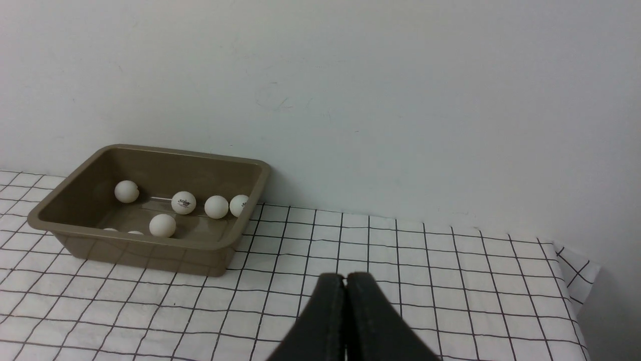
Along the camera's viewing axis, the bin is 31.3 inches out.
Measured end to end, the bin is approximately 12.2 inches.
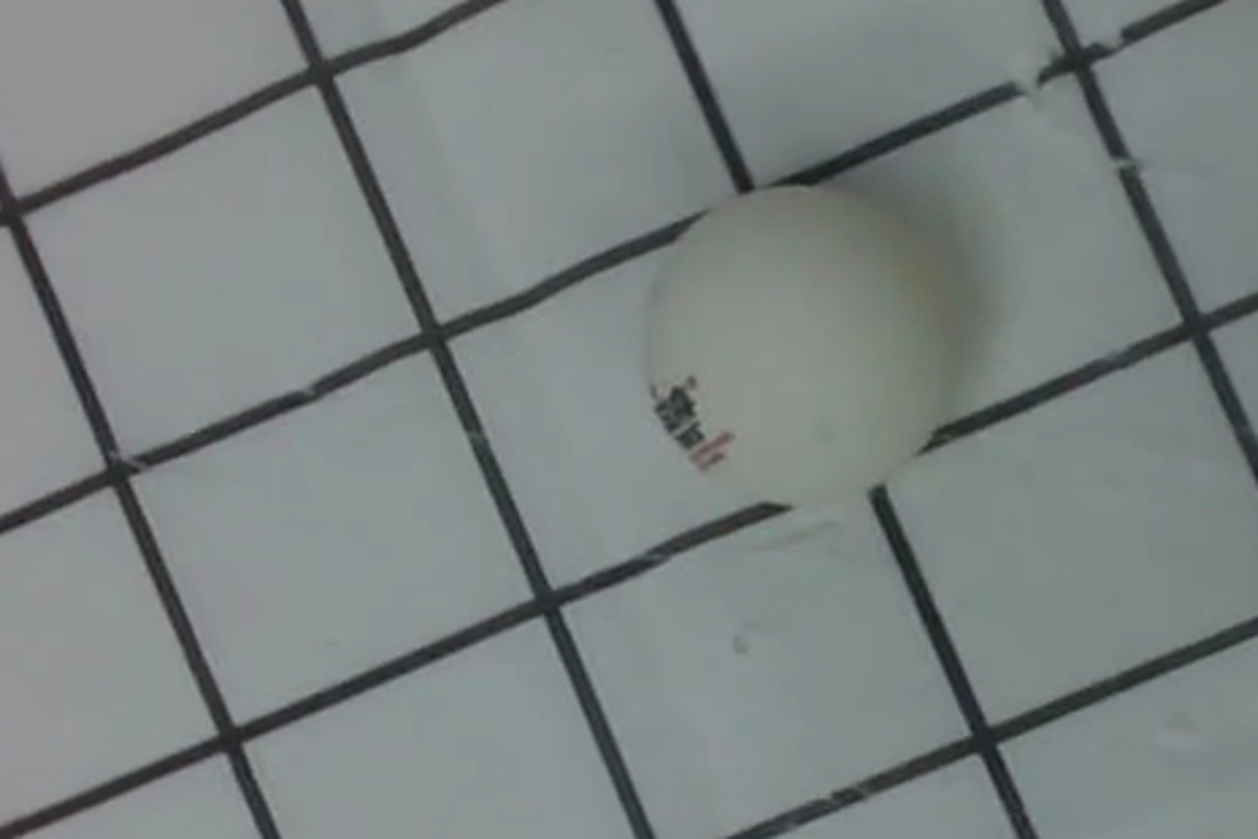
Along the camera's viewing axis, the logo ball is 11.3 inches out.
